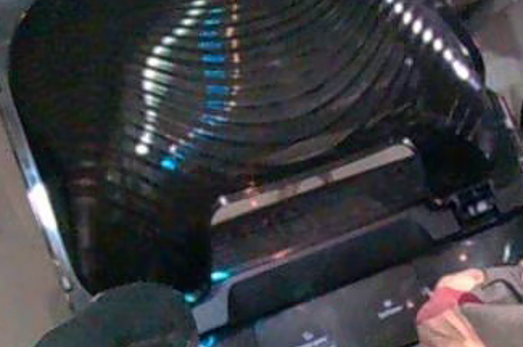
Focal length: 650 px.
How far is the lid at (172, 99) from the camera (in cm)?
64.7
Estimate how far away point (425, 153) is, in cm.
69.2
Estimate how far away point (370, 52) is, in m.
0.644
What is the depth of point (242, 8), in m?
0.638
